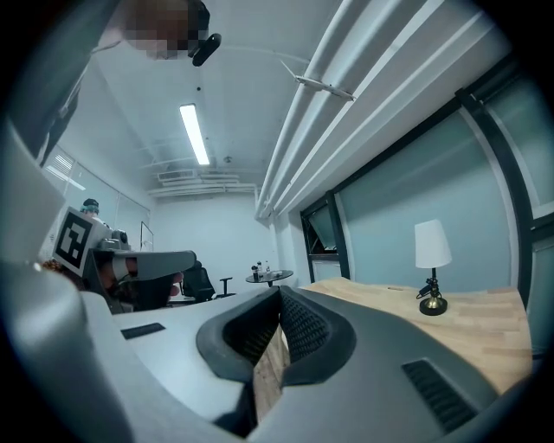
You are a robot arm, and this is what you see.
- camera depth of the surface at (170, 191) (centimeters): 251.6
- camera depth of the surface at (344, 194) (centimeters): 153.5
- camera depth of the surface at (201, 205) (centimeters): 308.0
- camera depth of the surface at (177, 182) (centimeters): 248.4
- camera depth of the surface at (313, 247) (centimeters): 244.6
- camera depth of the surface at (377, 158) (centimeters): 98.2
